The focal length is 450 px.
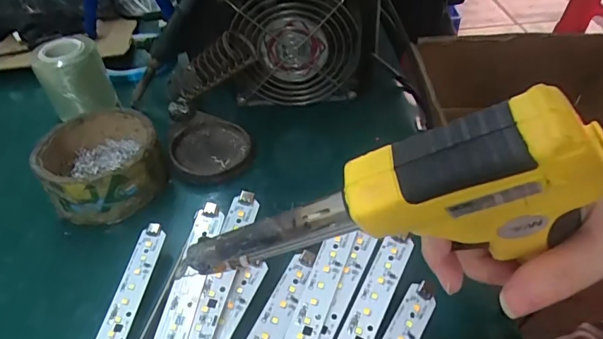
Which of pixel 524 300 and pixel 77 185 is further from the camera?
pixel 77 185

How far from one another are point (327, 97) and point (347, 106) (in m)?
0.02

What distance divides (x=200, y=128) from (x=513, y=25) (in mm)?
1437

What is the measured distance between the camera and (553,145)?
140 mm

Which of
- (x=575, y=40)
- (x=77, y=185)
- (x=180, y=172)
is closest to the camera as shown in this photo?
(x=77, y=185)

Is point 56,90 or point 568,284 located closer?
point 568,284

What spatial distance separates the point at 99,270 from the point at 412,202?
23.6 cm

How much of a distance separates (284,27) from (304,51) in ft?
0.09

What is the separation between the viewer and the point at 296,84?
0.40 meters

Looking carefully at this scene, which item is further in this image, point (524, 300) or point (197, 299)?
point (197, 299)

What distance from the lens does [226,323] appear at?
248 mm

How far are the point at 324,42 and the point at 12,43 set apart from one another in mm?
369

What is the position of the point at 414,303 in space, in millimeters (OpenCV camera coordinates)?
(62, 73, 243)

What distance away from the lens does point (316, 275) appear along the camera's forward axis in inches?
10.13

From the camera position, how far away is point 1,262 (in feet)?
1.03

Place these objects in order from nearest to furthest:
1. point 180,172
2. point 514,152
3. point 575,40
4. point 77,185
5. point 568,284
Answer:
point 514,152 → point 568,284 → point 77,185 → point 180,172 → point 575,40

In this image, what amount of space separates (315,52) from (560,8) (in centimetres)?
164.1

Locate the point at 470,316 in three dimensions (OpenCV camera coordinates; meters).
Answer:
(0.098, 0.085, 0.259)

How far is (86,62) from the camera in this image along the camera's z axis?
39.7 cm

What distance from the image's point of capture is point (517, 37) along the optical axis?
29.58 inches

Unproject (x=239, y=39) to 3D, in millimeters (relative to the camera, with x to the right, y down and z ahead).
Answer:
(-49, -102, 351)

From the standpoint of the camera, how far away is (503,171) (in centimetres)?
14.8

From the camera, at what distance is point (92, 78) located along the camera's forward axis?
1.332 feet
